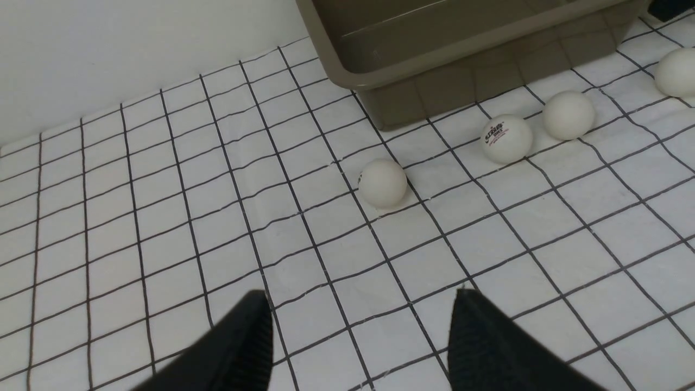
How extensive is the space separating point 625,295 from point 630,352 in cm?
4.0

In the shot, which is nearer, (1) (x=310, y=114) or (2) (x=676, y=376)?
(2) (x=676, y=376)

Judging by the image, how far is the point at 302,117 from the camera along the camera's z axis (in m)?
0.492

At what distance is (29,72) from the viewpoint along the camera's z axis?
500 mm

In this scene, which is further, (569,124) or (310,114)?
(310,114)

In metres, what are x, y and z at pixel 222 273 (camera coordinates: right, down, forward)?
(-0.103, 0.059, 0.397)

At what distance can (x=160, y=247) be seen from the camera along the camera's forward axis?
42.5cm

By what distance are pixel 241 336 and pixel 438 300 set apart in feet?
0.913

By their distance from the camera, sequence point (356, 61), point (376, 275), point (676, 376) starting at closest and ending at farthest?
point (676, 376), point (376, 275), point (356, 61)

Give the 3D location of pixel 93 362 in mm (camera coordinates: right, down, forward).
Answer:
(-193, 121, 371)

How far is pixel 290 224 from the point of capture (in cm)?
41.5

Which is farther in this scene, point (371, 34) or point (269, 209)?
point (371, 34)

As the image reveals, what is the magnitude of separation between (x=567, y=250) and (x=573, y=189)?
0.183 ft

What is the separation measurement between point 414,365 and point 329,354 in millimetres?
59

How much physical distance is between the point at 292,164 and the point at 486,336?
376mm

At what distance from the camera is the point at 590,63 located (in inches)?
18.30

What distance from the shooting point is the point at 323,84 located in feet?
1.692

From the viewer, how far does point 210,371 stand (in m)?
0.079

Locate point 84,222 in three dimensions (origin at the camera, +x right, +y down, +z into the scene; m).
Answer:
(-0.246, 0.019, 0.457)

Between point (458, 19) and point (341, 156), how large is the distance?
218 mm

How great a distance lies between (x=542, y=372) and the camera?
0.262ft

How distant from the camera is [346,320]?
35.5cm

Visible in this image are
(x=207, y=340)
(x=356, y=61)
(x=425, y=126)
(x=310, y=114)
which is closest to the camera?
(x=207, y=340)
